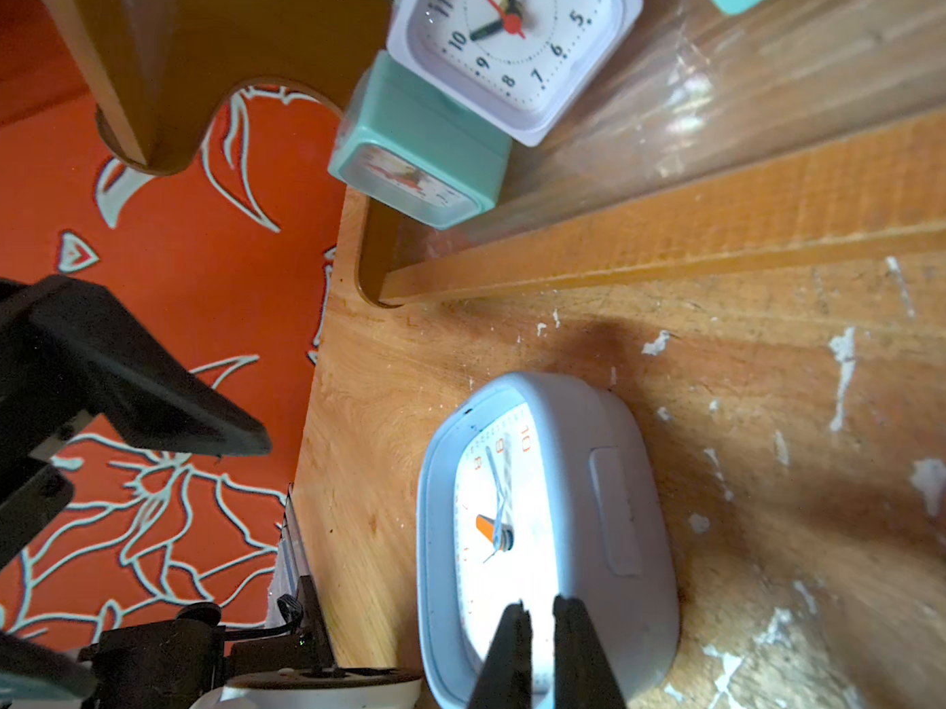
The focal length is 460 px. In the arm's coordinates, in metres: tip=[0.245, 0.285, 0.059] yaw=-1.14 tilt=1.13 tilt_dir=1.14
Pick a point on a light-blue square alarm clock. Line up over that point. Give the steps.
Light-blue square alarm clock: at (422, 154)
Where the gripper would land: (637, 612)
Error right in the picture: about -0.059 m
Error up in the picture: about 0.144 m
Picture right, in the arm's axes = (cos(yaw), sin(yaw)) = (cos(-1.14), sin(-1.14)) = (0.418, -0.909)
Picture up, in the arm's axes = (-sin(yaw), cos(yaw)) = (0.909, 0.418)
Move = error right * picture right + error up * picture up = -0.059 * (0.418, -0.909) + 0.144 * (0.909, 0.418) = (0.106, 0.114) m
Goal = tip + move = (0.245, 0.285) + (0.106, 0.114) = (0.351, 0.399) m
Distance to move = sqrt(0.106^2 + 0.114^2) = 0.156 m
Lined up before the move (within 0.02 m)? 0.156 >= 0.02, so no
